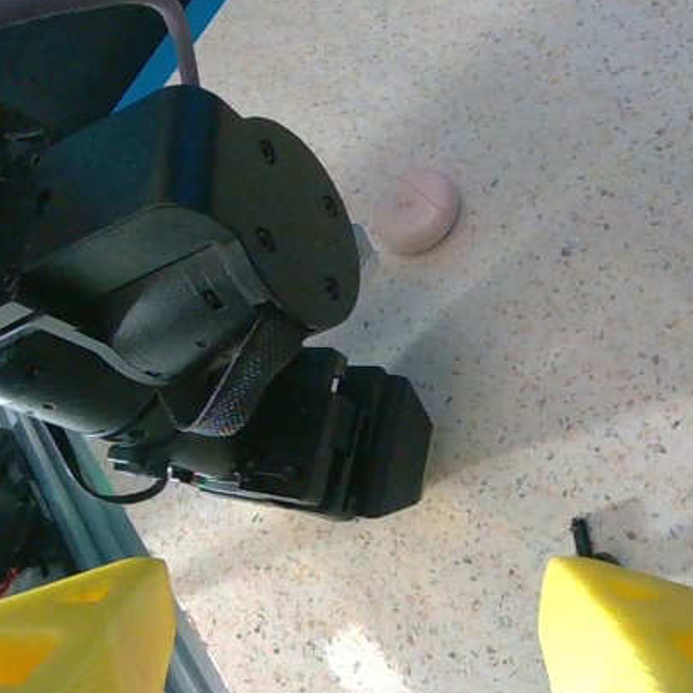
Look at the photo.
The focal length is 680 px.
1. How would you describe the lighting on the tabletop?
Uneven, with shadows and a bright patch.
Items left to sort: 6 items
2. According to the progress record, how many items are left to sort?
There are 6 items left to sort.
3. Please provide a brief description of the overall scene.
A black robotic arm extends from the left over a pale, speckled surface. A small, rounded pink object rests near it, and a thin black object is partly visible at the lower right. Two gripper fingers appear along the bottom edge of the view.
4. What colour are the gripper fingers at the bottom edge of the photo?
The gripper fingers are yellow.
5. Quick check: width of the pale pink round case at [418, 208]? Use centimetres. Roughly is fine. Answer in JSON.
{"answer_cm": 5}
